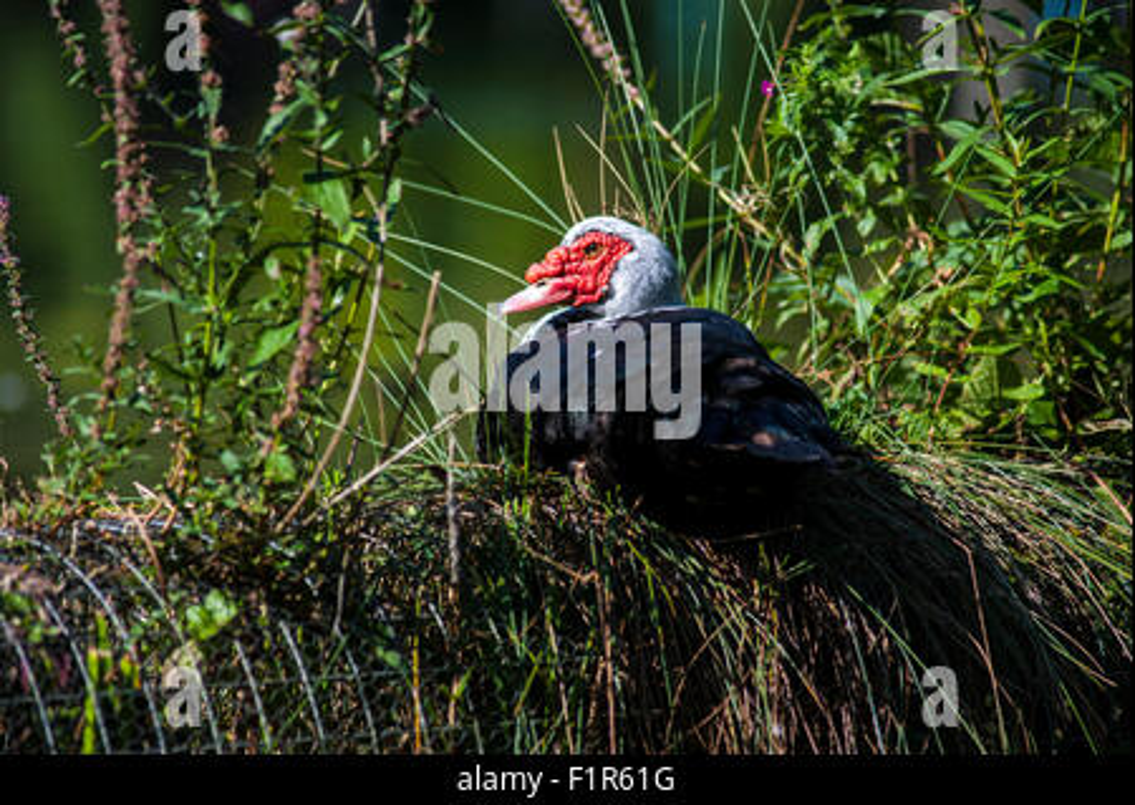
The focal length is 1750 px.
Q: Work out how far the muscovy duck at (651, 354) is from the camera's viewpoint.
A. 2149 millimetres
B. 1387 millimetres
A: B
